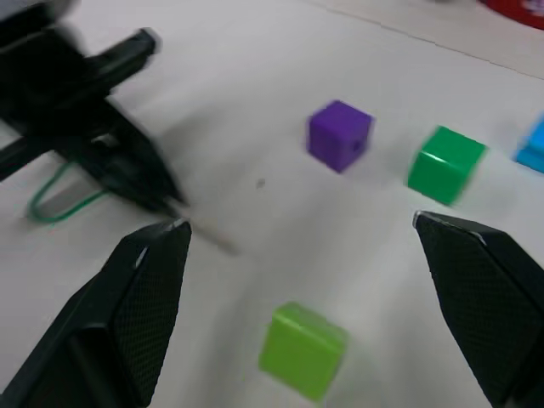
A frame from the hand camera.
the camera and the lime green block at 301,350 less than 300 mm apart? Reply YES or NO.
=> YES
What is the distance between the lime green block at 301,350 and the surface at 248,186, measured point to point? Answer in a sentence.
=> The 3D distance between the lime green block at 301,350 and the surface at 248,186 comes to 104 mm.
Is the surface at 84,72 at a shallower depth than the surface at 479,290? Reply YES or NO.
=> NO
Please report how much more distance separates the camera from the surface at 248,186 than from the surface at 149,347. Answer in a sentence.
=> The extra depth of the surface at 248,186 over the surface at 149,347 is 134 mm.
